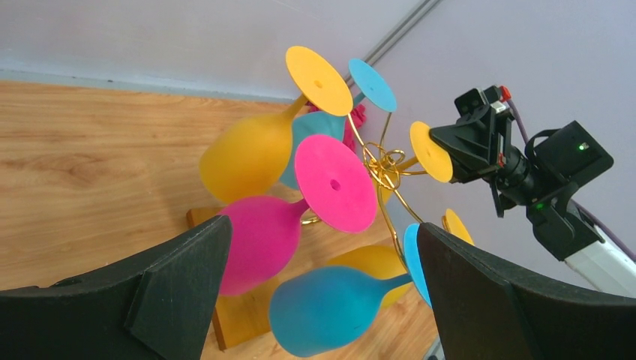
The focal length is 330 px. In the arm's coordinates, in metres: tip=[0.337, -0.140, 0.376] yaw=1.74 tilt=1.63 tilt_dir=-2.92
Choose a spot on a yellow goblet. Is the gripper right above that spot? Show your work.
Yellow goblet: at (246, 157)
Going straight down, the gripper lands: below the picture
Gap right in the picture ≈ -0.005 m
Gap up in the picture ≈ 0.152 m
Picture right, in the arm's axes = (cos(yaw), sin(yaw)) = (cos(1.74), sin(1.74)) = (-0.168, 0.986)
Picture up, in the arm's axes = (-sin(yaw), cos(yaw)) = (-0.986, -0.168)
Move = gap right · picture right + gap up · picture up = -0.005 · (-0.168, 0.986) + 0.152 · (-0.986, -0.168) = (-0.149, -0.030) m
Target = tip + move = (0.337, -0.140) + (-0.149, -0.030) = (0.188, -0.170) m
Distance to move = √((-0.149)² + (-0.030)²) = 0.152 m
Lined up (within 0.02 m)? 0.152 ≥ 0.02, so no
